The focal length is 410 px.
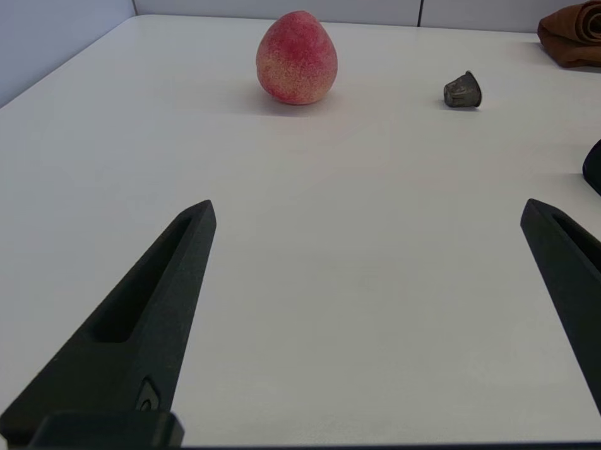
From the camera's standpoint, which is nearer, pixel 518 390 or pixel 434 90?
pixel 518 390

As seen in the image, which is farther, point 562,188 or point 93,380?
point 562,188

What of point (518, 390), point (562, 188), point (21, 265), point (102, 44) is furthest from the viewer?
point (102, 44)

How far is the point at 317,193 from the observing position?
0.290 meters

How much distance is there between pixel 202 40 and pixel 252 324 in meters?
0.449

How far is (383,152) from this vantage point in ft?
1.077

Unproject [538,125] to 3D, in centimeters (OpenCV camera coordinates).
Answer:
(22.2, -9.3, 35.7)

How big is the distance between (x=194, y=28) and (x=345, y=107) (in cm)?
30.4

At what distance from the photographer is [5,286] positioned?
23.8 cm

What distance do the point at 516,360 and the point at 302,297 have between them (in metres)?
0.112

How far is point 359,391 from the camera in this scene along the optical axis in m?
0.180

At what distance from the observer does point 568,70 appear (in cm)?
45.2

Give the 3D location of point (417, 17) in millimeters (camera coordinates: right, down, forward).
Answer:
(166, -294, 563)

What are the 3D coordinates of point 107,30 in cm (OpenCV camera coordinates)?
(-25.0, -25.4, 56.0)

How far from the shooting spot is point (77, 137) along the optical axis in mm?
361

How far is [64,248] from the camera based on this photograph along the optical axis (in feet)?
0.851

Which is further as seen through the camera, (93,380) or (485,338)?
(485,338)

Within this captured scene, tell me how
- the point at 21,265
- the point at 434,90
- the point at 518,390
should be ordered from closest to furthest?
1. the point at 518,390
2. the point at 21,265
3. the point at 434,90

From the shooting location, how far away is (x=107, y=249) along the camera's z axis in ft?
0.842

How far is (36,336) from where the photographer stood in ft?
0.695

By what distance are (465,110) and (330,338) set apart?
0.286m

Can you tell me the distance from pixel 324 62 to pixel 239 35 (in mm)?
243

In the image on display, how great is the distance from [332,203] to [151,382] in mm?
214
